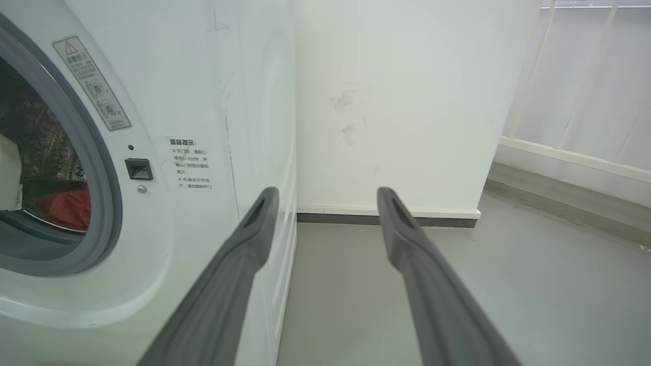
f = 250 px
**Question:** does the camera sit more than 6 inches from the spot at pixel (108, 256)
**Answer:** yes

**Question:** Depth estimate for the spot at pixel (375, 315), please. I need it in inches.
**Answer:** Close to 25.2 inches.

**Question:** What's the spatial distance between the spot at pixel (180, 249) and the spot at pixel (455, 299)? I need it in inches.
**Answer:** I get 11.0 inches.

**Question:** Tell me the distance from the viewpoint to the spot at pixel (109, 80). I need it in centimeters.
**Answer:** The camera is 20.8 centimeters from the spot at pixel (109, 80).

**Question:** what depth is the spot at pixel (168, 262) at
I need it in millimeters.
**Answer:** 277 millimeters from the camera.

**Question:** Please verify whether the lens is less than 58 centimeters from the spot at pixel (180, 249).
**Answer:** yes

